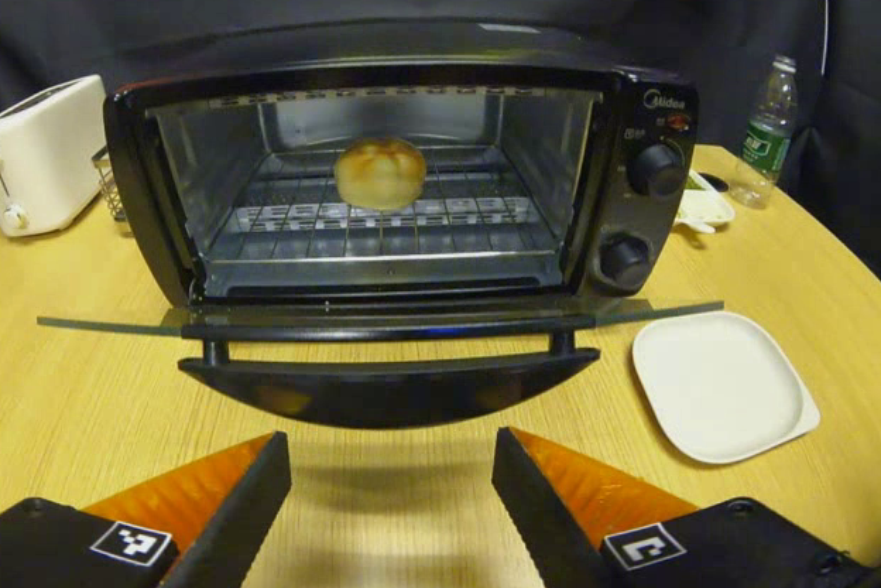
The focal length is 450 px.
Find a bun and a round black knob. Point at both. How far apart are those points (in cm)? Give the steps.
Bun: at (380, 170), depth: about 30.1 cm
Round black knob: at (655, 166), depth: about 20.6 cm
Difference across the image: about 14.8 cm
Depth difference = 30.1 - 20.6 = 9.5 cm
Total distance = sqrt(difference across the image^2 + depth difference^2) = sqrt(14.8^2 + 9.5^2) = 17.6 cm
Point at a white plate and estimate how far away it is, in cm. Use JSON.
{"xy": [730, 399], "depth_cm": 21.1}
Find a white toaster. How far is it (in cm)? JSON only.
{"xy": [34, 144], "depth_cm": 33.1}
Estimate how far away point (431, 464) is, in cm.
20.6
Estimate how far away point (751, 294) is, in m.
0.292
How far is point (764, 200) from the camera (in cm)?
39.7
